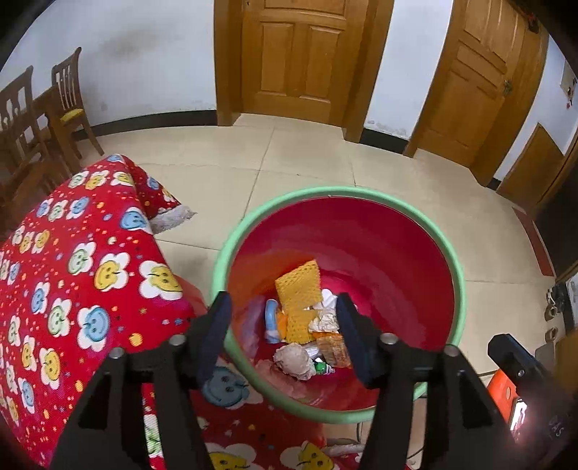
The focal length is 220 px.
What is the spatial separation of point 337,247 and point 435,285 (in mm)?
158

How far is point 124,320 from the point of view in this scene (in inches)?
4.55

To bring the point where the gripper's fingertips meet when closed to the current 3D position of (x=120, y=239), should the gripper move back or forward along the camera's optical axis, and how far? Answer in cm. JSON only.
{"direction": "forward", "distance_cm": 2.3}

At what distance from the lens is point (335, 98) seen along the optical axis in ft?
4.330

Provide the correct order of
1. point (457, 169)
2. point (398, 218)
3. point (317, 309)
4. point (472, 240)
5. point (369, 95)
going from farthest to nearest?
1. point (457, 169)
2. point (369, 95)
3. point (472, 240)
4. point (317, 309)
5. point (398, 218)

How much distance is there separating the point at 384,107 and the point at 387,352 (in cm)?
148.6

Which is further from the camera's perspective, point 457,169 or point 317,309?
point 457,169

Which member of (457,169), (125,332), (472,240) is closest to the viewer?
(125,332)

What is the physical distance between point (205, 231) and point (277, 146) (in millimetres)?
702

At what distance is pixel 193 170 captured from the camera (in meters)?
1.080

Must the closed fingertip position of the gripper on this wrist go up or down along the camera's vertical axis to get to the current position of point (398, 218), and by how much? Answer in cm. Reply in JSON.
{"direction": "up", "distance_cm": 5.9}

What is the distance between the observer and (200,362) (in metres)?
0.067

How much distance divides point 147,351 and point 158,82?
5.683 ft

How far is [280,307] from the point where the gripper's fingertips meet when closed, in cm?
25.0

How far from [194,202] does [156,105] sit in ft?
3.396

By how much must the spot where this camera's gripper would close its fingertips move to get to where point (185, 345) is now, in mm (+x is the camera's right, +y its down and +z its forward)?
(-38, 5, -59)

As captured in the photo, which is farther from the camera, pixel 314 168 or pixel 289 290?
pixel 314 168

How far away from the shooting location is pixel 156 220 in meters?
0.360

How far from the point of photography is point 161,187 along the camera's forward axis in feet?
1.193

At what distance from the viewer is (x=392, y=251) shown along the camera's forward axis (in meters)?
0.273

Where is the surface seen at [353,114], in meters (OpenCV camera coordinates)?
(0.430, -0.797, 1.210)

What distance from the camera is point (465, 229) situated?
100.4cm

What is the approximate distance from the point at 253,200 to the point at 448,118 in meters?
1.598

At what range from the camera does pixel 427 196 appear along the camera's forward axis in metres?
1.121

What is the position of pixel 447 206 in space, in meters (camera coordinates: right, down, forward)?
(0.993, -0.202, 1.098)

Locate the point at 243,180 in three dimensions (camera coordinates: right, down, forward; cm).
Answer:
(-21.1, -28.7, 104.9)
